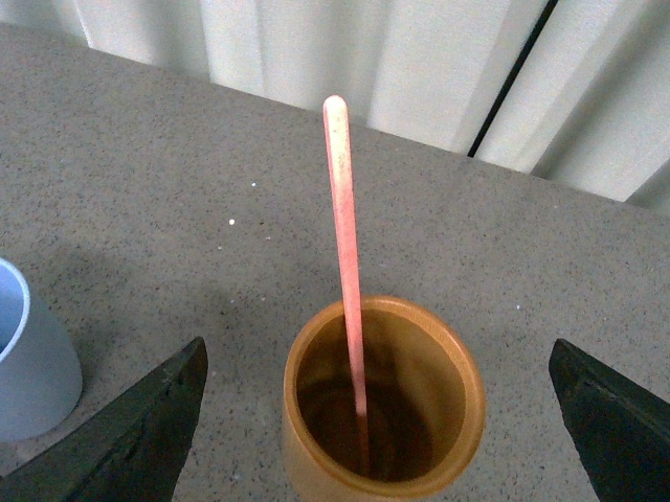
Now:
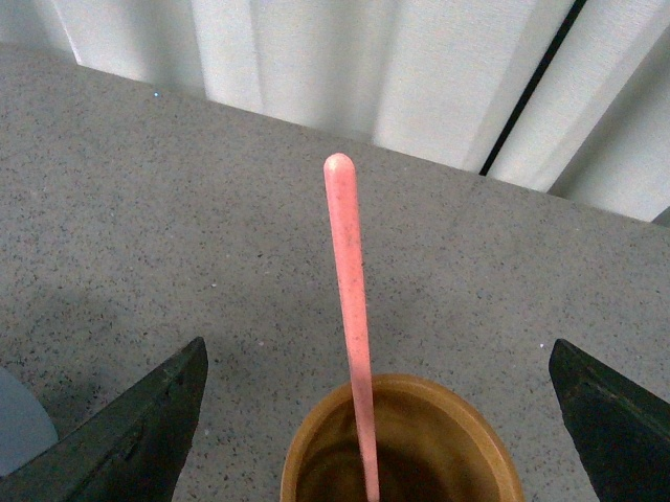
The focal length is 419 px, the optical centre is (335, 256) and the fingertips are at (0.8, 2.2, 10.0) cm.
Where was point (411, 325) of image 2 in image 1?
[400, 286]
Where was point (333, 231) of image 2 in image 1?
[329, 161]
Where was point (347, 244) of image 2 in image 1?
[340, 171]
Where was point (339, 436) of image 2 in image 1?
[333, 369]
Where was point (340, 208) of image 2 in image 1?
[335, 140]
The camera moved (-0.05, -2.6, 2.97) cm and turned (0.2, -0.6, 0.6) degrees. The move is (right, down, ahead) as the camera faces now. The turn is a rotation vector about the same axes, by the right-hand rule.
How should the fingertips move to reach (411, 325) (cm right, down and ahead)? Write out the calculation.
In image 1: (400, 286)
Lens distortion: small
With the camera's turn undone = (400, 286) rotated by (-0.2, 0.6, -0.6) degrees = (405, 287)
Parallax in y = 287 - 325 = -38 px
Pixels from centre = 287 - 256 = 31 px
Depth = (focal length · move down - pixels from centre · move ahead) / parallax = (419 · (-2.6) - 31 · 2.97) / (-38) = (-1089.4 - 92.07) / (-38) = -1181.47 / (-38) = 31.1 cm
Right of the camera = (x - centre x) · depth / focal length = (411 - 335) · 31.1 / 419 = 5.6 cm
Down from the camera = (y - centre y) · depth / focal length = (325 - 256) · 31.1 / 419 = 5.1 cm
Offset = (right, down, depth) - fingertips = (5.6, 5.1, 31.1) - (0.8, 2.2, 10.0) = (4.8, 2.9, 21.1) cm
If I closed now, would that point be between the fingertips? no
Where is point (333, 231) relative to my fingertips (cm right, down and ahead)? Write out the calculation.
In image 1: (329, 161)
Lens distortion: small
With the camera's turn undone = (329, 161) rotated by (-0.2, 0.6, -0.6) degrees = (332, 163)
Parallax in y = 163 - 231 = -68 px
Pixels from centre = 163 - 256 = -93 px
Depth = (focal length · move down - pixels from centre · move ahead) / parallax = (419 · (-2.6) - (-93) · 2.97) / (-68) = (-1089.4 - (-276.21)) / (-68) = -813.19 / (-68) = 12.0 cm
Right of the camera = (x - centre x) · depth / focal length = (333 - 335) · 12.0 / 419 = -0.1 cm
Down from the camera = (y - centre y) · depth / focal length = (231 - 256) · 12.0 / 419 = -0.7 cm
Offset = (right, down, depth) - fingertips = (-0.1, -0.7, 12.0) - (0.8, 2.2, 10.0) = (-0.9, -2.9, 2.0) cm
If I closed now, would that point be between the fingertips? no
